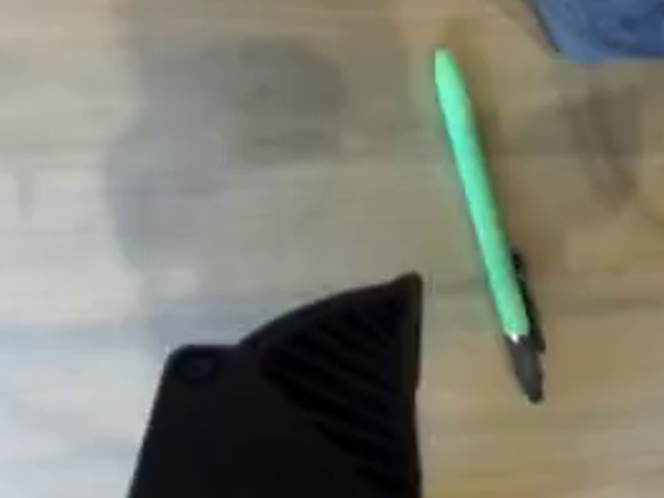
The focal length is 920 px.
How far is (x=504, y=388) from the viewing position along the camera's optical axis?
14.50 inches

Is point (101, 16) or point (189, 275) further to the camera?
point (189, 275)

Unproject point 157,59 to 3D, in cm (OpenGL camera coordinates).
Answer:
(-5.6, 6.2, -30.6)

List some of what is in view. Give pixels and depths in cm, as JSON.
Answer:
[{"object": "green pen", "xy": [481, 222], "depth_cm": 33.5}]

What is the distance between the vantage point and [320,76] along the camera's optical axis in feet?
1.041

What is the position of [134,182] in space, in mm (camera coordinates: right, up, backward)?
(-65, 22, -316)

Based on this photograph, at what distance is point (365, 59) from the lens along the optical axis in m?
0.318

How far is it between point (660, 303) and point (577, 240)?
5.0cm

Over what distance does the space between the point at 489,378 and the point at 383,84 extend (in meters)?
0.127

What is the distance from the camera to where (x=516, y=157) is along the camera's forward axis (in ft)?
1.113

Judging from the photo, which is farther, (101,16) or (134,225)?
(134,225)

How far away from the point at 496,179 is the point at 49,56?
0.159 metres

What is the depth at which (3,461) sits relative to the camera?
0.338 metres

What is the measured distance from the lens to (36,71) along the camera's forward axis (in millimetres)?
300

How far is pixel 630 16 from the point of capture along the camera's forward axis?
0.271 m

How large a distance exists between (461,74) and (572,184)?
0.207 feet

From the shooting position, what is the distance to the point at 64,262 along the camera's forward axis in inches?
12.61

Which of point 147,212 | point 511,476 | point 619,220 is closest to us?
point 147,212
